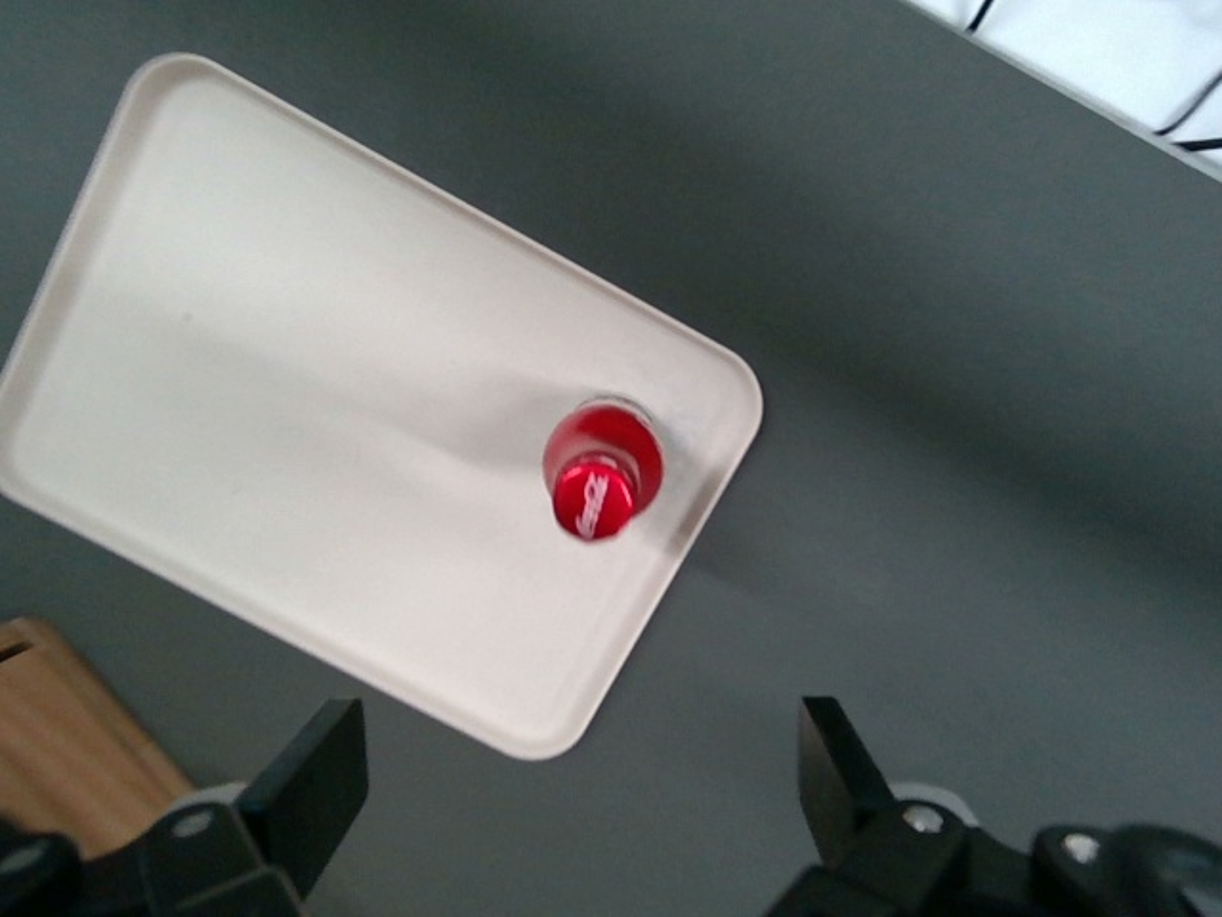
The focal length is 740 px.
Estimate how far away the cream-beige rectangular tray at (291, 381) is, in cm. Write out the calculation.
Real size ≈ 38.4 cm
Opposite edges: (58, 250), (663, 588)
Size in the image = √((663 - 58)² + (588 - 250)²) = 693 px
Depth = focal length × real size / size in the image = 740 × 38.4 / 693 = 41.0 cm
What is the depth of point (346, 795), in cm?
13.4
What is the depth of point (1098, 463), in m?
0.420
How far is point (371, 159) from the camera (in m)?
0.393
